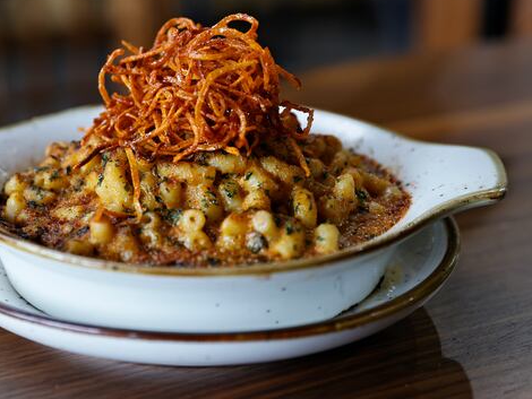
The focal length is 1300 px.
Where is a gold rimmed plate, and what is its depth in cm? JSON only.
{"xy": [191, 347], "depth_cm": 43.6}
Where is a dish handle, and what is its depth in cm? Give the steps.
Position in the image: (455, 178)
Edges: (410, 182), (506, 179)
Size in the image = sqrt((506 - 410)^2 + (182 - 179)^2) = 96 px
True size ≈ 3.8 cm
Distance from the camera = focal length * true size / size in the image = 1300 * 3.8 / 96 = 51.5 cm
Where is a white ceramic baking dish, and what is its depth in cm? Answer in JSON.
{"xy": [191, 287], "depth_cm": 43.4}
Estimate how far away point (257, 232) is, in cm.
46.4
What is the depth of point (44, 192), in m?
0.516
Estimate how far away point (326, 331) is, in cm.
43.9
